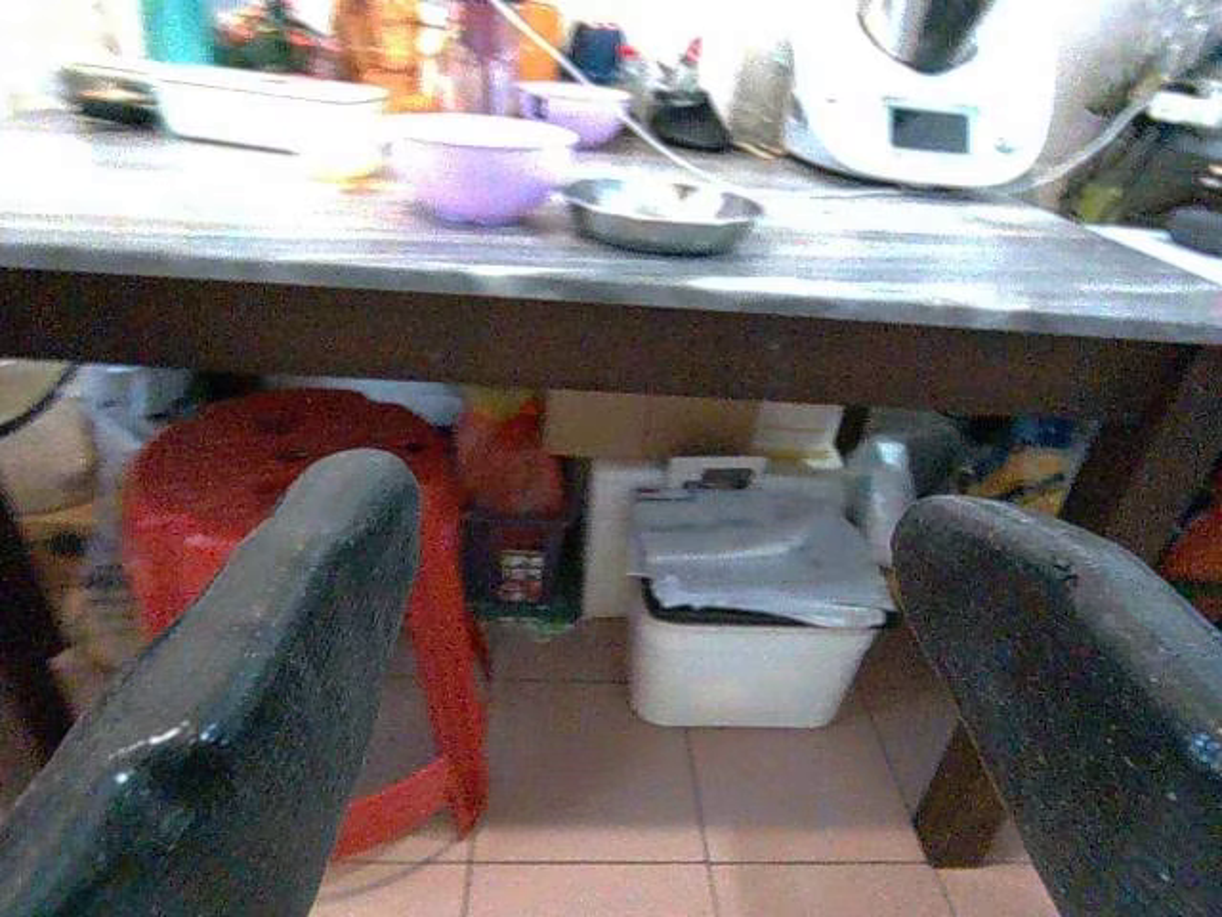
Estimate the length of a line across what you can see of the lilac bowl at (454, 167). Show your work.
Real size ~ 12.2 cm
Opposite edges: (395, 161), (564, 178)
Size in the image = sqrt((564 - 395)**2 + (178 - 161)**2) = 170 px
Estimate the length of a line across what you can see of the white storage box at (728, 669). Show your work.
Real size ~ 30.2 cm
Opposite edges: (630, 653), (846, 690)
Size in the image = sqrt((846 - 630)**2 + (690 - 653)**2) = 219 px
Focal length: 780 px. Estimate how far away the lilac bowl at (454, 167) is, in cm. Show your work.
Distance = focal length * real size / size in the image = 780 * 12.2 / 170 = 56.0 cm
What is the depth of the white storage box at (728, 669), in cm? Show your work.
Distance = focal length * real size / size in the image = 780 * 30.2 / 219 = 107.6 cm
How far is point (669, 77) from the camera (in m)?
1.015
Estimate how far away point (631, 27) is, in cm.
100.2
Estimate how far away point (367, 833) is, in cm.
82.8
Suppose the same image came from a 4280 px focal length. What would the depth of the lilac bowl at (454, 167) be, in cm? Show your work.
Distance = focal length * real size / size in the image = 4280 * 12.2 / 170 = 307.2 cm
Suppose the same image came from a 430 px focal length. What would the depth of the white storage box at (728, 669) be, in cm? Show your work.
Distance = focal length * real size / size in the image = 430 * 30.2 / 219 = 59.3 cm
